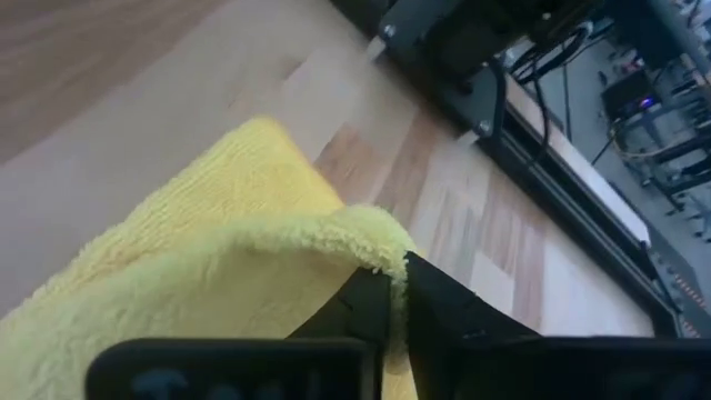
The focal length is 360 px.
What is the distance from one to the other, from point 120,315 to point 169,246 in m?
0.030

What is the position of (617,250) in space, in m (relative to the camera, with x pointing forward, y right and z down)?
(0.369, 0.270, 0.051)

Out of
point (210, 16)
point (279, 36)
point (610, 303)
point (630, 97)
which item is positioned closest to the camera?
point (210, 16)

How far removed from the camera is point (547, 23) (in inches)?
9.38

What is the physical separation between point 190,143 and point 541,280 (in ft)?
0.916

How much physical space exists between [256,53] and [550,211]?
299mm

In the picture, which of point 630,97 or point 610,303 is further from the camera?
point 630,97

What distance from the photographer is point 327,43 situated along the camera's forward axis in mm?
260

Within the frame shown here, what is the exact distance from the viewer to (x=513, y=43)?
0.258m

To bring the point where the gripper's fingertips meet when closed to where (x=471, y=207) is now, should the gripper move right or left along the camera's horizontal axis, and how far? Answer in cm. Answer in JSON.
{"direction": "right", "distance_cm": 7.9}

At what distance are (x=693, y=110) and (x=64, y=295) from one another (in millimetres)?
5442

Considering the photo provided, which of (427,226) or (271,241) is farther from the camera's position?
(427,226)

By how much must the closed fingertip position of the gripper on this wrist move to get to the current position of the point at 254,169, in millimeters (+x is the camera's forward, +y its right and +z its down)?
(66, -60, -34)

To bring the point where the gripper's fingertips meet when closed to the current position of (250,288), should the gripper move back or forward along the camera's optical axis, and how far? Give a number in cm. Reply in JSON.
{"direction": "forward", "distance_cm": 2.7}

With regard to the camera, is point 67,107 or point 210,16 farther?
point 210,16

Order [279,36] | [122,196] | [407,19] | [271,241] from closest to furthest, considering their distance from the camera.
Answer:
[271,241] → [122,196] → [279,36] → [407,19]

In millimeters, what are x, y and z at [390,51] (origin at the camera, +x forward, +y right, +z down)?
(272, 26, -114)

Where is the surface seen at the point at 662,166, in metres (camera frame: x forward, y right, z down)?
(4.004, 3.450, -0.400)

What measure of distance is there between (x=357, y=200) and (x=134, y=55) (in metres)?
0.134

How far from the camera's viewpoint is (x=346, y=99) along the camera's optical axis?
24.6 centimetres

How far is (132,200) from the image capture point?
143 mm

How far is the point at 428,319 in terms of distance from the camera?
71 mm

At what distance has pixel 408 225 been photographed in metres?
0.230

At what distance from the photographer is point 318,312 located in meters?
0.066

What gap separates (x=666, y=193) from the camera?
3.984 meters

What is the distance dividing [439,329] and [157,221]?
4.78 inches

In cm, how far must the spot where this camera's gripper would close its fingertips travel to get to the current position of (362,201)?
10.8
